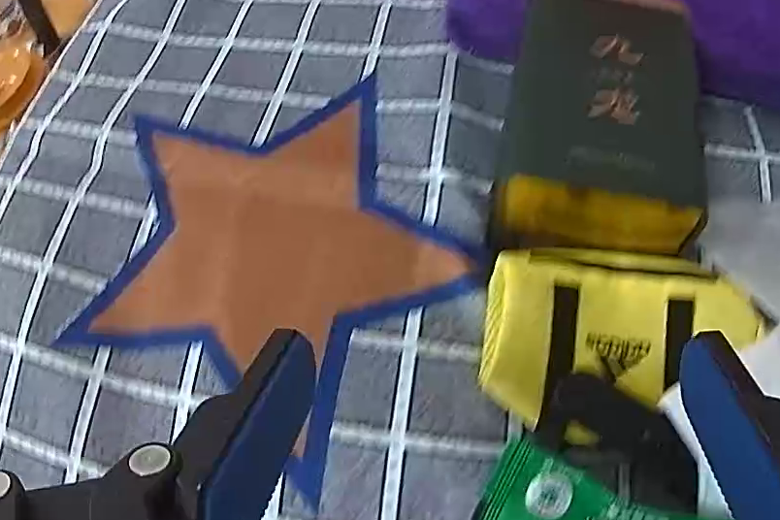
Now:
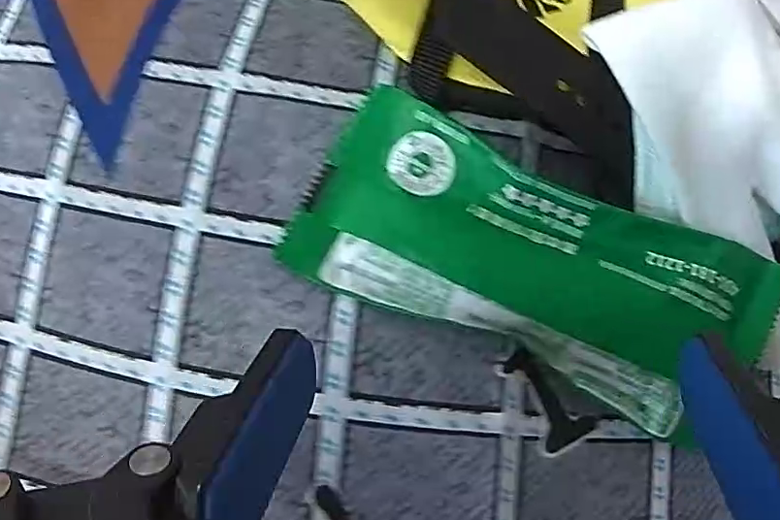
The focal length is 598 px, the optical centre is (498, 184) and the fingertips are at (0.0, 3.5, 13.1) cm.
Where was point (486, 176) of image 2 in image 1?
[594, 502]
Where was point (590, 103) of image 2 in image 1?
[666, 448]
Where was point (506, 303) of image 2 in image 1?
out of view
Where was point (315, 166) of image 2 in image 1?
[474, 503]
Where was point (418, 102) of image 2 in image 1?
[543, 449]
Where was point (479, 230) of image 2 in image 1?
out of view
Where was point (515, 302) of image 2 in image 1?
out of view
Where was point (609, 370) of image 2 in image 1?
out of view
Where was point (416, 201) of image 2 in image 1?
out of view
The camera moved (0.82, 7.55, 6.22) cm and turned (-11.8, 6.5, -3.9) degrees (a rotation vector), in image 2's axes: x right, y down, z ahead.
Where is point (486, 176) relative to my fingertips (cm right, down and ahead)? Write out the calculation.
Match in image 1: (594, 502)
Lens distortion: too large to triangulate
Estimated depth ≈ 14.9 cm
Right of the camera = (x − centre x) × depth ÷ focal length = (486 − 498) × 14.9 ÷ 598 = -0.3 cm
Down from the camera = (y − centre y) × depth ÷ focal length = (176 − 184) × 14.9 ÷ 598 = -0.2 cm
From the fingertips = (right, down, depth) − fingertips = (-0.3, -0.2, 14.9) − (0.0, 3.5, 13.1) = (-0.3, -3.7, 1.8) cm
Between the fingers? no
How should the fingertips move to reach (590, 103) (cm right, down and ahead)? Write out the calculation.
Match in image 1: (666, 448)
Lens distortion: too large to triangulate
Estimated depth ≈ 15.1 cm
Right of the camera = (x − centre x) × depth ÷ focal length = (590 − 498) × 15.1 ÷ 598 = 2.3 cm
Down from the camera = (y − centre y) × depth ÷ focal length = (103 − 184) × 15.1 ÷ 598 = -2.0 cm
From the fingertips = (right, down, depth) − fingertips = (2.3, -2.0, 15.1) − (0.0, 3.5, 13.1) = (2.3, -5.5, 2.0) cm
Between the fingers? no
